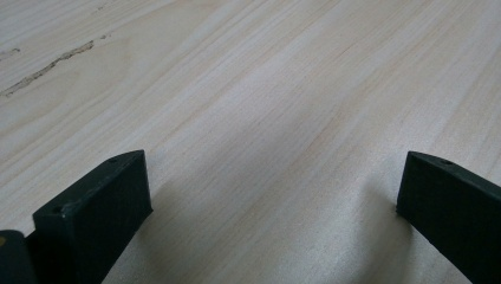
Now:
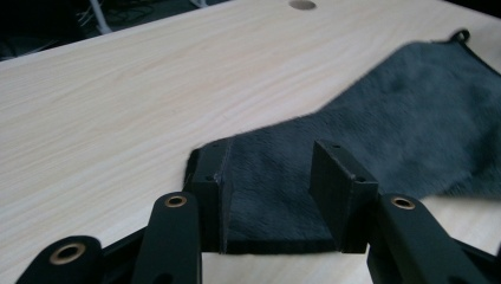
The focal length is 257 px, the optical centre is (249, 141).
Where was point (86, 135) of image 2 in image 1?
out of view
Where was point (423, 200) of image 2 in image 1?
out of view
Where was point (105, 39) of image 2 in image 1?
out of view
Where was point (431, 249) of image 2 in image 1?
on the gripper
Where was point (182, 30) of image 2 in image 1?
out of view
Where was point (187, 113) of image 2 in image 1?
out of view
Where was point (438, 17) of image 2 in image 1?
out of view
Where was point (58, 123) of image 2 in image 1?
out of view
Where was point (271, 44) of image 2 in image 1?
out of view
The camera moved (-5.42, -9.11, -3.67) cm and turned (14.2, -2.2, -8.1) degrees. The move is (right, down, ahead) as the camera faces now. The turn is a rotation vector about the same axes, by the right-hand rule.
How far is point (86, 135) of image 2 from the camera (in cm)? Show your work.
Same point in image 1: out of view, so can't triangulate
Estimated depth ≈ 23.6 cm
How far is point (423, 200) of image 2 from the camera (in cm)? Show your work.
Same point in image 1: out of view, so can't triangulate
Estimated depth ≈ 20.6 cm
